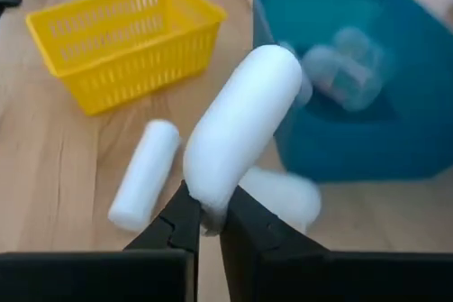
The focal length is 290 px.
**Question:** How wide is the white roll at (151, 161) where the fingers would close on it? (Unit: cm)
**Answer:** It's about 2.6 centimetres across.

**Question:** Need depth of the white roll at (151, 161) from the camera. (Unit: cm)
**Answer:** Looks like 20.1 centimetres.

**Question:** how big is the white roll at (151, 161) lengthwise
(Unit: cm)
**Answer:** It's 8.2 centimetres long.

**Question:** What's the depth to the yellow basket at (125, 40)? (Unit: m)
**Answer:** The yellow basket at (125, 40) sits about 0.324 metres away.

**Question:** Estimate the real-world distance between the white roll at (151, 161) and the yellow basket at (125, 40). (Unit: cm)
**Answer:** Around 18.2 centimetres.

